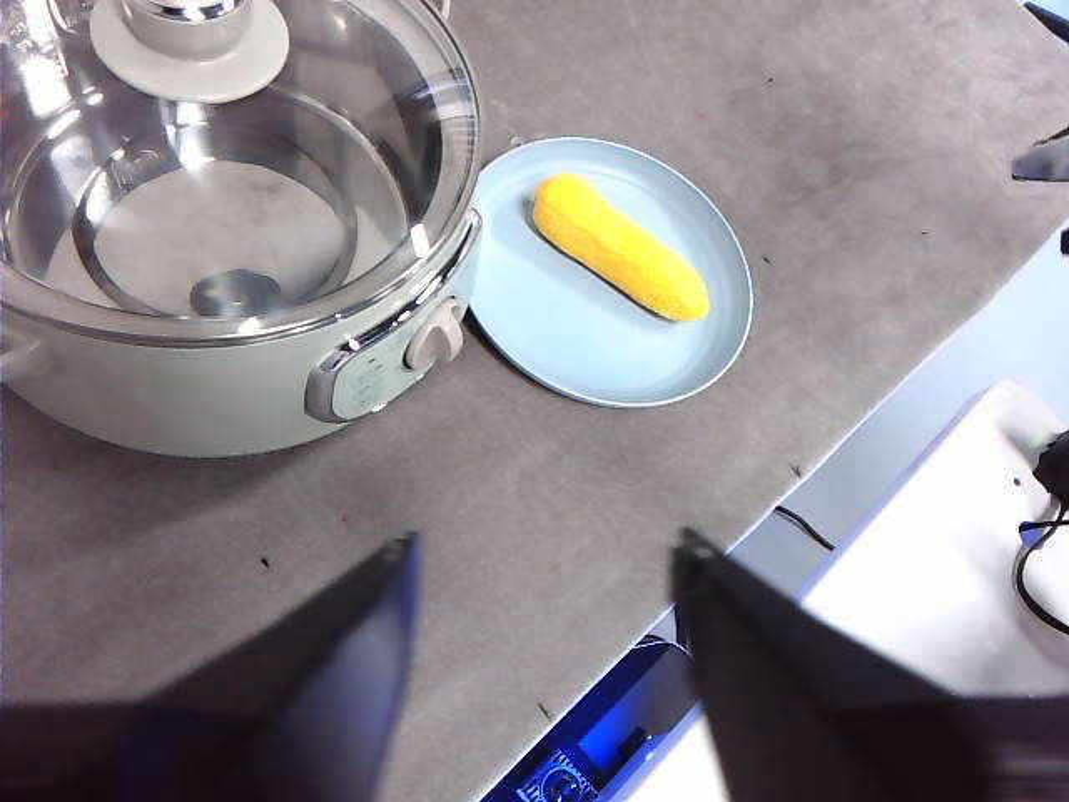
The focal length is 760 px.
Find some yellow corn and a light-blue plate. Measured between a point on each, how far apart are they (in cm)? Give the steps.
Yellow corn: at (618, 246), depth ≈ 48.1 cm
Light-blue plate: at (689, 351), depth ≈ 49.5 cm
Offset across the image ≈ 8.1 cm
Depth offset = 49.5 - 48.1 = 1.4 cm
Distance = √(offset across the image² + depth offset²) = √(8.1² + 1.4²) = 8.2 cm
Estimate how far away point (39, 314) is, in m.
0.271
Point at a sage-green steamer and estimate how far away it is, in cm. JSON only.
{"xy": [202, 393], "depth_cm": 31.5}
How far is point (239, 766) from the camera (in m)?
0.085
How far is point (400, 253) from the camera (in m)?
0.319
